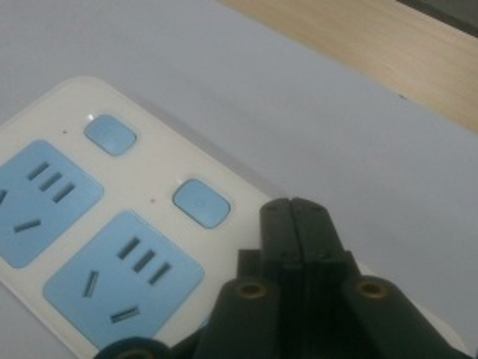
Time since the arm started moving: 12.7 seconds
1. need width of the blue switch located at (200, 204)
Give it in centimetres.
1.2 centimeters
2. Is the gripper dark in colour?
Yes, it is.
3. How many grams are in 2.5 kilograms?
2500 grams.
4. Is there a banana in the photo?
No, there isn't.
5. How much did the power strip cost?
Can't tell from the photo.
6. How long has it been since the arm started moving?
It has been 12.7 seconds since the arm started moving.
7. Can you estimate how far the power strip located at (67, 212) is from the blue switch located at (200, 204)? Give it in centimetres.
4.1 centimeters
